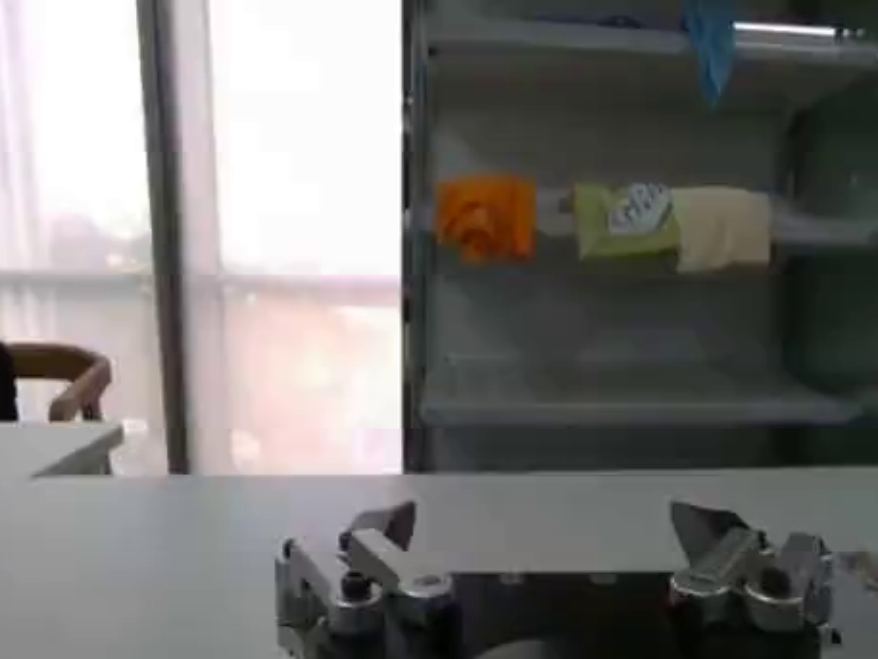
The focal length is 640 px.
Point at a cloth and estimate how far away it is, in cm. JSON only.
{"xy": [487, 204], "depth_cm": 115.6}
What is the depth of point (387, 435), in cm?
181.7
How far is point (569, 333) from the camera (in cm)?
160.3
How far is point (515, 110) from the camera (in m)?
1.535
